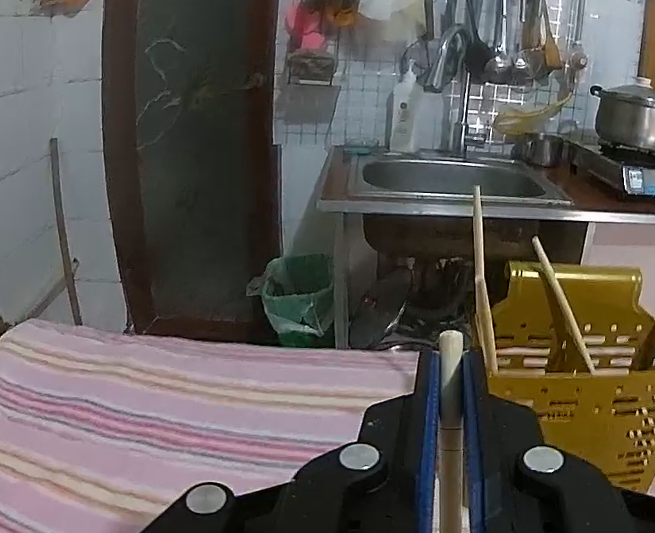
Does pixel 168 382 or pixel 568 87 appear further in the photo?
pixel 568 87

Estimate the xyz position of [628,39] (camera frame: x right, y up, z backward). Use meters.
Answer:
(0.976, 0.778, -1.296)

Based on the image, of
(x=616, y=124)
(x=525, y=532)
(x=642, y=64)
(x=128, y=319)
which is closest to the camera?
(x=525, y=532)

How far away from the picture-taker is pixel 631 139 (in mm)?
1077

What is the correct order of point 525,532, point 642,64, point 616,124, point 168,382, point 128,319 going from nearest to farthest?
point 525,532
point 168,382
point 616,124
point 642,64
point 128,319

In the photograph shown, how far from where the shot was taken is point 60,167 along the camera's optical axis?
1.63m

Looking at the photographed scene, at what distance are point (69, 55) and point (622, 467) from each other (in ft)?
6.13

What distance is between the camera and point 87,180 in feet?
5.41

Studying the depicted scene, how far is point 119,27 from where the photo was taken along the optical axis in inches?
56.32

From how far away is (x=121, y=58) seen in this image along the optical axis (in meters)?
1.48

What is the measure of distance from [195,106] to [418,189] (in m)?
0.85

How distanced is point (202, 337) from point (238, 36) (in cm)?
108.7

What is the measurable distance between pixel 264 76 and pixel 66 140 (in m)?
0.80

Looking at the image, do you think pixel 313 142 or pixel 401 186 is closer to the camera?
pixel 401 186

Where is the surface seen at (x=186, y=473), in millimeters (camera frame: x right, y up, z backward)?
(-119, -160, -356)

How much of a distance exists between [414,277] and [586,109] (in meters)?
0.81

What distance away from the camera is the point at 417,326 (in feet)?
4.75

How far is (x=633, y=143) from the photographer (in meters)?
1.08

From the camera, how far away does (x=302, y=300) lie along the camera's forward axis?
1329mm

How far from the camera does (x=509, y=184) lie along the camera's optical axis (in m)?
1.19

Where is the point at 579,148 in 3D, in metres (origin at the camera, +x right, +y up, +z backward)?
(0.727, 0.350, -1.269)

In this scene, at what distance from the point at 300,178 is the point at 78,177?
2.821 ft
